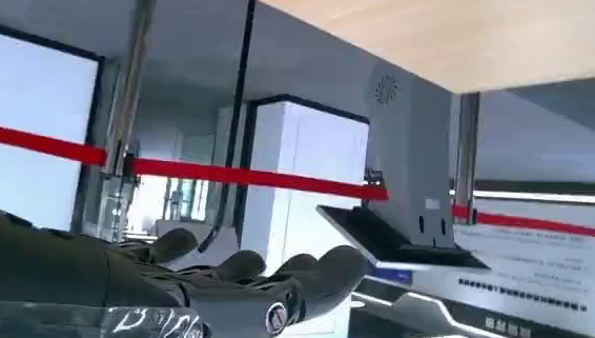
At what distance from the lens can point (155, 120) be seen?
406.8 cm

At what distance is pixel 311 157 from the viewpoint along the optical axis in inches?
144.43

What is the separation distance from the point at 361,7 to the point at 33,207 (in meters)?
2.95

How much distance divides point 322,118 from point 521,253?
4.44 meters

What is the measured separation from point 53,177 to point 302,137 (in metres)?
1.83

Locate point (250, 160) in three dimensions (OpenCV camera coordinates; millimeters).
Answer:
(-403, -73, 3800)

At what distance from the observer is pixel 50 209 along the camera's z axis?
280.5 cm

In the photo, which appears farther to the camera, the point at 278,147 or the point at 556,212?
the point at 556,212

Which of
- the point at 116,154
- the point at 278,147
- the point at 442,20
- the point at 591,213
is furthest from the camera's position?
the point at 591,213

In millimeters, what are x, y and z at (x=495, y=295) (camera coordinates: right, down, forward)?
(2776, 1782, 6807)

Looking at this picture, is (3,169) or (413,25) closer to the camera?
(413,25)

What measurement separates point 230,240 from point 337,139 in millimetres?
2337

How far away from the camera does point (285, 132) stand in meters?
3.53

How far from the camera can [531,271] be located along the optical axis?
6.58m

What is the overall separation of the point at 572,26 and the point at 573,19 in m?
0.01

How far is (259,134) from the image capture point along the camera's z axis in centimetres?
375.8

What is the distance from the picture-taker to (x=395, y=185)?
1402 millimetres

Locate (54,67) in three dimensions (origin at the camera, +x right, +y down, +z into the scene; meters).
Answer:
(-1.554, -0.644, 2.728)

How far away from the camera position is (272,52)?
268.0 centimetres

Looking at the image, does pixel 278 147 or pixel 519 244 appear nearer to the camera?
pixel 278 147

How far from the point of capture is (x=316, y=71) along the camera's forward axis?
9.571ft

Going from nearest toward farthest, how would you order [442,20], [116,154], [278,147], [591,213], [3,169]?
[442,20], [116,154], [3,169], [278,147], [591,213]

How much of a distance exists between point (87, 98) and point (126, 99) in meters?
1.92
